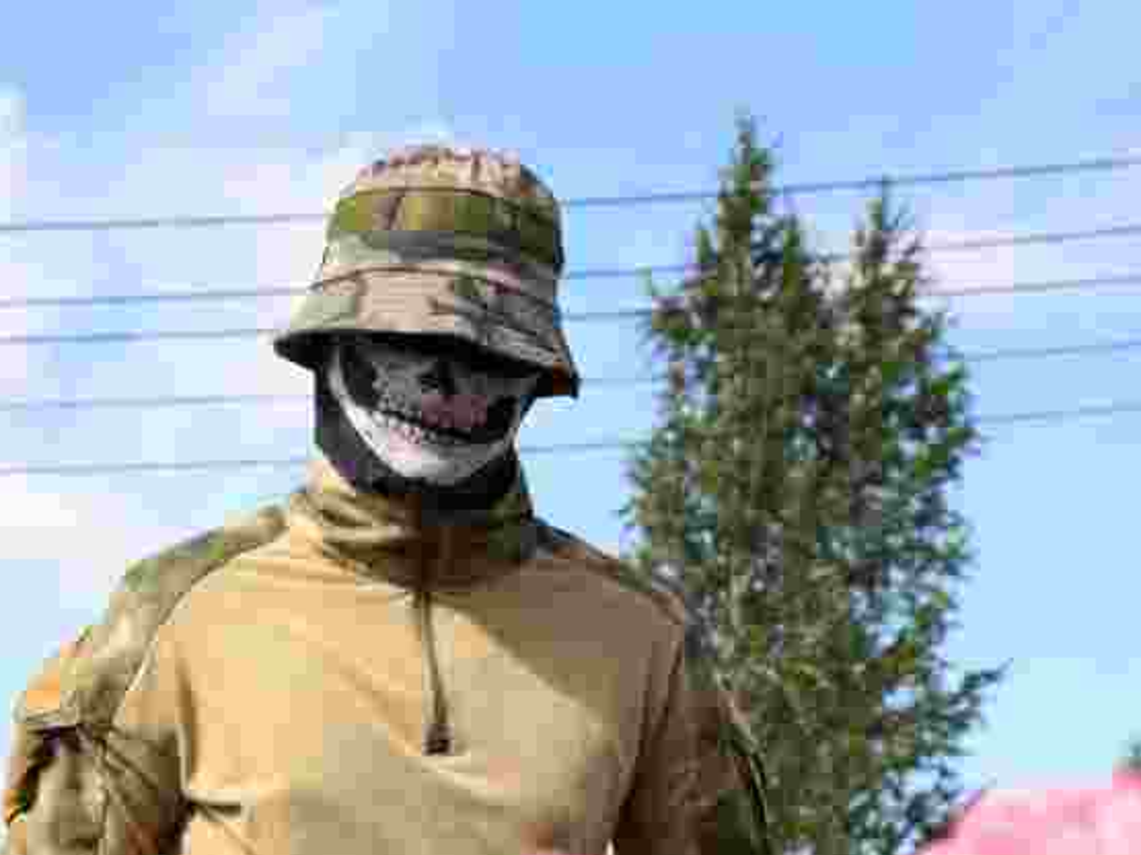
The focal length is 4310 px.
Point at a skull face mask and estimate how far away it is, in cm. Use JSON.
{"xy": [430, 403], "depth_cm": 355.3}
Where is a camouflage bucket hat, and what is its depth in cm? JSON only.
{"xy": [443, 262], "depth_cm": 357.1}
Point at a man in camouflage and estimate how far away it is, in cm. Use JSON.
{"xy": [358, 677], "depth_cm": 349.9}
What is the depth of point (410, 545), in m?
3.564
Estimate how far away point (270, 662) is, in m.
3.499
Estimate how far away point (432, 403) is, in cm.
355.4
